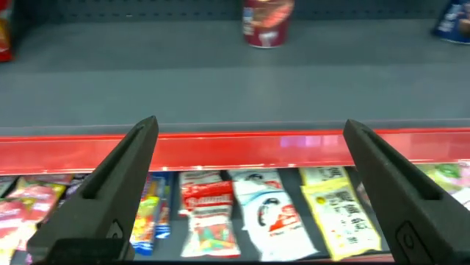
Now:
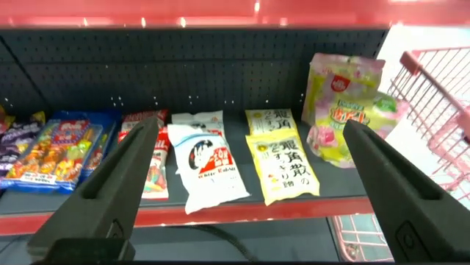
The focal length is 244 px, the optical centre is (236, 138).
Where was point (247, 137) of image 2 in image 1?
[303, 187]
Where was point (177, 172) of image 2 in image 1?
[244, 228]
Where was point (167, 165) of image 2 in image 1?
[233, 219]
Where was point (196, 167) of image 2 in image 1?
[264, 224]
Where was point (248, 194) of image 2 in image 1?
[316, 251]
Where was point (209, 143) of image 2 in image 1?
[276, 201]
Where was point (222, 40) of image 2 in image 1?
hidden
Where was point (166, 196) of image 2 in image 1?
[237, 252]
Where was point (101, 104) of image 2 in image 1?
hidden
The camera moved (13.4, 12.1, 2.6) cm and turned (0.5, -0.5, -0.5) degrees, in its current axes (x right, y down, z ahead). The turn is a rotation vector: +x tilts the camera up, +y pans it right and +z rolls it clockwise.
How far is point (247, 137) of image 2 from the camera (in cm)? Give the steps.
In image 1: (303, 187)
Lens distortion: small
Without the rotation = (303, 187) rotated by (-0.5, 0.5, 0.5) degrees = (305, 190)
Shift in x = 305 - 247 = 58 px
Pixels from centre = 305 - 236 = 69 px
Depth = (focal length × move right - pixels from centre × move ahead) / shift = (244 × 13.4 - 69 × 2.6) / 58 = (3269.6 - 179.4) / 58 = 3090.2 / 58 = 53.3 cm
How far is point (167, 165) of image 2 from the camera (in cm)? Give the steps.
In image 1: (233, 219)
Lens distortion: small
Without the rotation = (233, 219) rotated by (-0.5, 0.5, 0.5) degrees = (234, 221)
Shift in x = 234 - 167 = 67 px
Pixels from centre = 234 - 236 = -2 px
Depth = (focal length × move right - pixels from centre × move ahead) / shift = (244 × 13.4 - (-2) × 2.6) / 67 = (3269.6 - (-5.2)) / 67 = 3274.8 / 67 = 48.9 cm
